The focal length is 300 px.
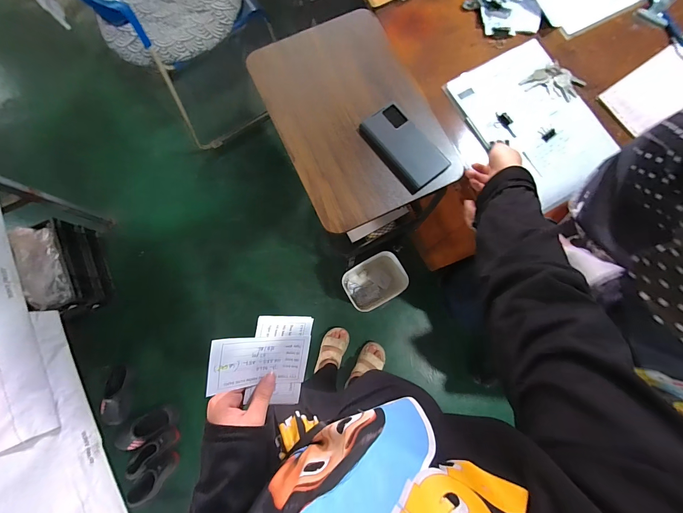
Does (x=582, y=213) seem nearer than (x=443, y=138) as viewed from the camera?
Yes

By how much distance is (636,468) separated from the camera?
0.493 feet

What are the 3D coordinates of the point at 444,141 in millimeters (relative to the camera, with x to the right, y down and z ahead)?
(191, -214, 565)

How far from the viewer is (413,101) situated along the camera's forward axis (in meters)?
0.580

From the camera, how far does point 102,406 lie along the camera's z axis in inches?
43.90

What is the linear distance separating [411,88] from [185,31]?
2.601 feet

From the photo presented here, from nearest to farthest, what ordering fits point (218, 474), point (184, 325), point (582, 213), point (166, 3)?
point (218, 474), point (582, 213), point (166, 3), point (184, 325)

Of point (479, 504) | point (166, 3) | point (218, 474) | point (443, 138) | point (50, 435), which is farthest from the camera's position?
point (166, 3)

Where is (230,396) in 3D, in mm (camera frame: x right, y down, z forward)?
(-116, 146, 318)

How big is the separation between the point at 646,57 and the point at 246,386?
91.8cm

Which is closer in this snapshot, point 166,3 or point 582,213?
point 582,213

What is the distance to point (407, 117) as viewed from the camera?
56.9 centimetres

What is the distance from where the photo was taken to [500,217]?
359 millimetres

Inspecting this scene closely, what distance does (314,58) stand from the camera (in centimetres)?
59.5

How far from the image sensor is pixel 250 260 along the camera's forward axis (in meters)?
1.335

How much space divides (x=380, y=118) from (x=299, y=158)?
0.547 feet

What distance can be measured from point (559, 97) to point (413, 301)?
3.080 ft

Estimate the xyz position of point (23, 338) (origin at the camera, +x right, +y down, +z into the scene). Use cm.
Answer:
(-79.6, 20.5, 76.0)

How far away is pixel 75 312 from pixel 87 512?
724mm

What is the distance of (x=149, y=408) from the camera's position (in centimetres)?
116.1

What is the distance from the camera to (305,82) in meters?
0.587

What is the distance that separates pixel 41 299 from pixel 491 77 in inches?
58.05
